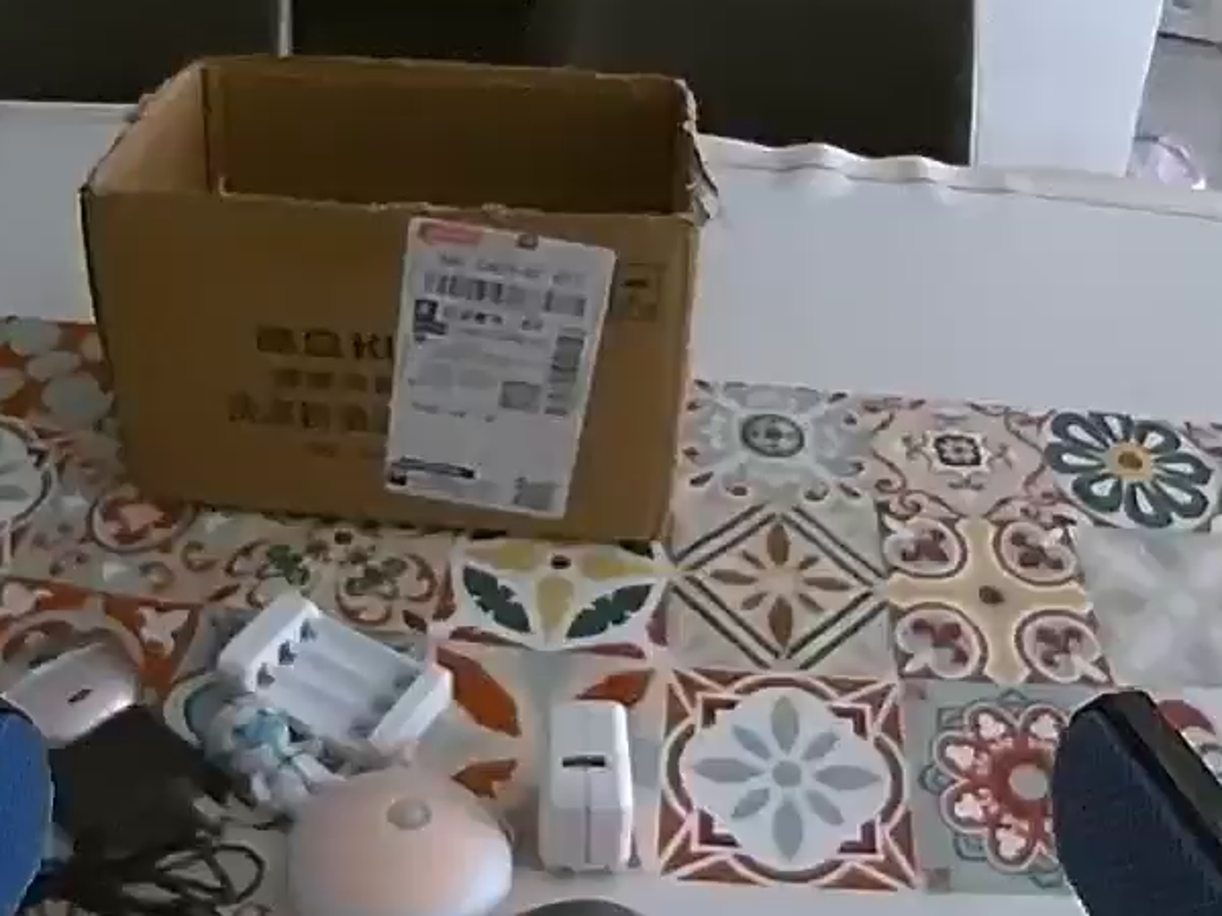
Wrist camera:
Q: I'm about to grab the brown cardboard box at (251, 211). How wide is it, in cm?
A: Roughly 23.1 centimeters
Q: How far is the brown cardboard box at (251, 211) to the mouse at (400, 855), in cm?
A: Roughly 22.9 centimeters
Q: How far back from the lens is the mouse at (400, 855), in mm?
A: Roughly 357 millimeters
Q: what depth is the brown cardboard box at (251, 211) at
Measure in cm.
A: Roughly 44.5 centimeters
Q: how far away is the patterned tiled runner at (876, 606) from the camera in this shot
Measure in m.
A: Roughly 0.498 meters
